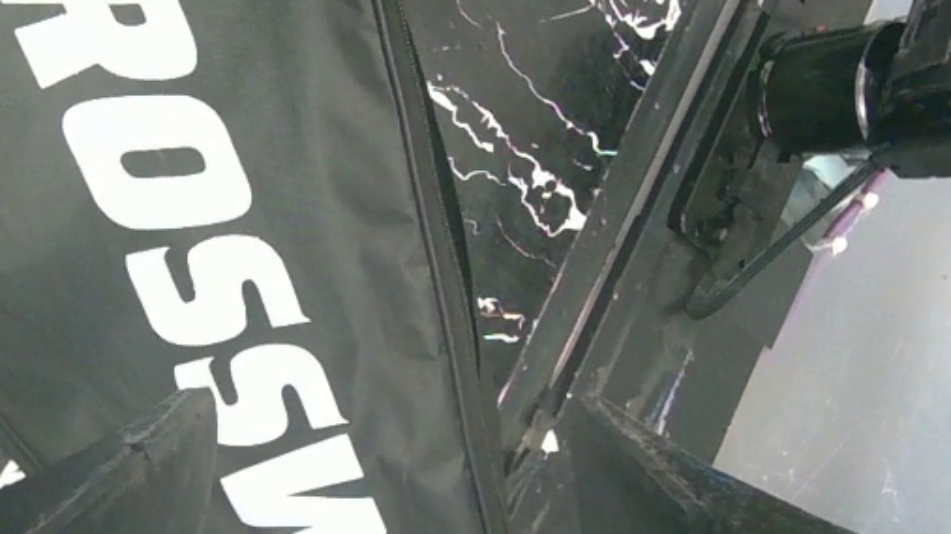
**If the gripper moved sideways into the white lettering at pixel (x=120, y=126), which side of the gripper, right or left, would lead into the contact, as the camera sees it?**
left

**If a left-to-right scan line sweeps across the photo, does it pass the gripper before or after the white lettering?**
after

